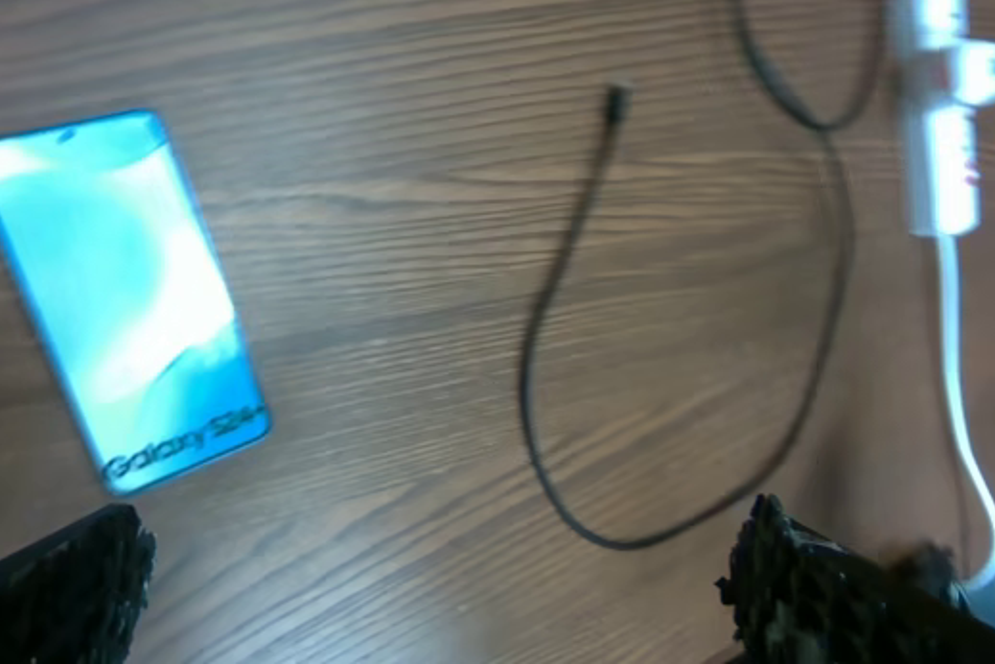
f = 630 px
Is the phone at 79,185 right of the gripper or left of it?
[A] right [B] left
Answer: [B] left
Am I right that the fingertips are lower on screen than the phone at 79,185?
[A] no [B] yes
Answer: [B] yes
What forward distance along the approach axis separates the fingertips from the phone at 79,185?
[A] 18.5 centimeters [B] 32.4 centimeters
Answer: [A] 18.5 centimeters
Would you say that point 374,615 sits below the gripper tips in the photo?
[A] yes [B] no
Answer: [A] yes
